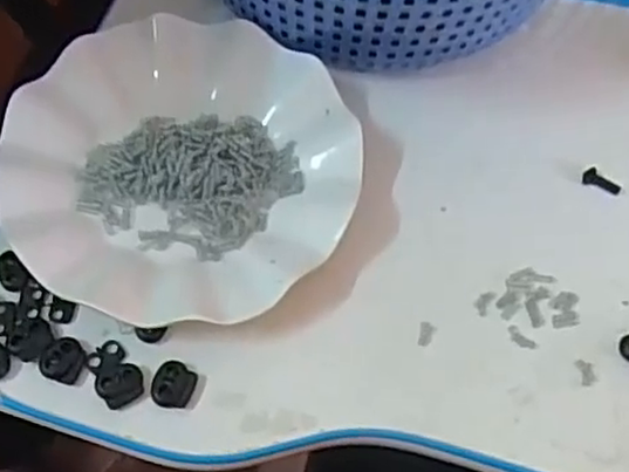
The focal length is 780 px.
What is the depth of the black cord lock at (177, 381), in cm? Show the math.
Opposite edges: (174, 360), (174, 408)
Physical size ~ 2.2 cm
Apparent size = 408 - 360 = 48 px
Distance from the camera = focal length * physical size / apparent size = 780 * 2.2 / 48 = 35.8 cm
